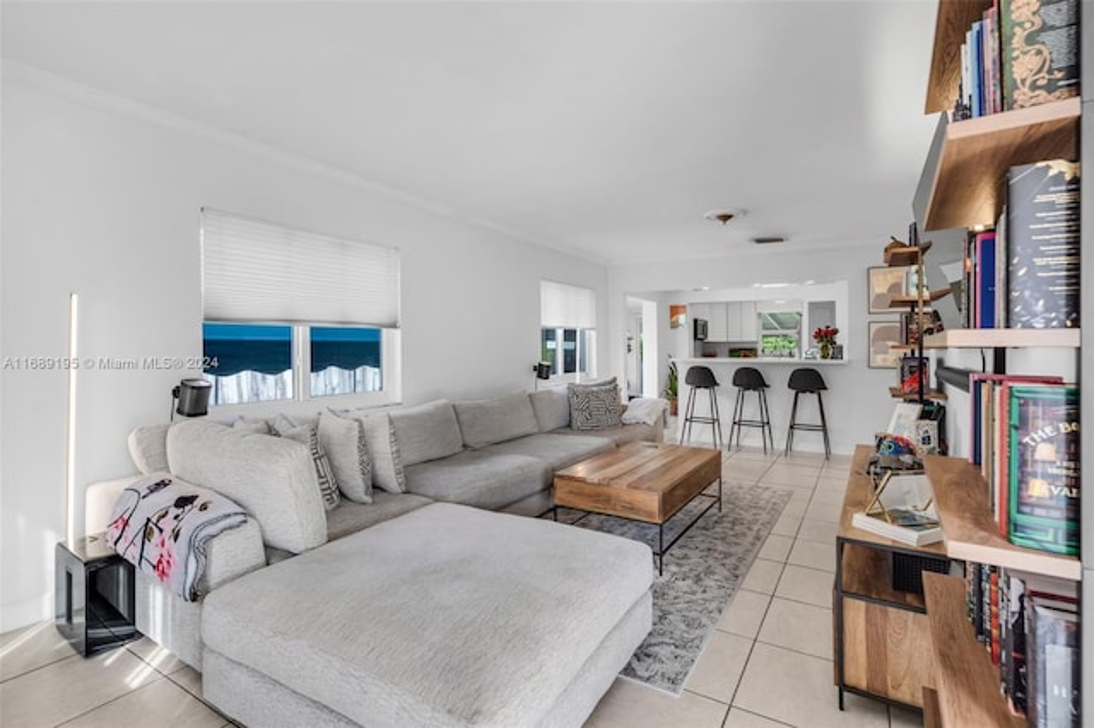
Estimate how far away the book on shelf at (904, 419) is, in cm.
283.9
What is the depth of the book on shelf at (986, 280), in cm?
98.2
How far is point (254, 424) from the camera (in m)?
2.713
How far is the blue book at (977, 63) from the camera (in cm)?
91.7
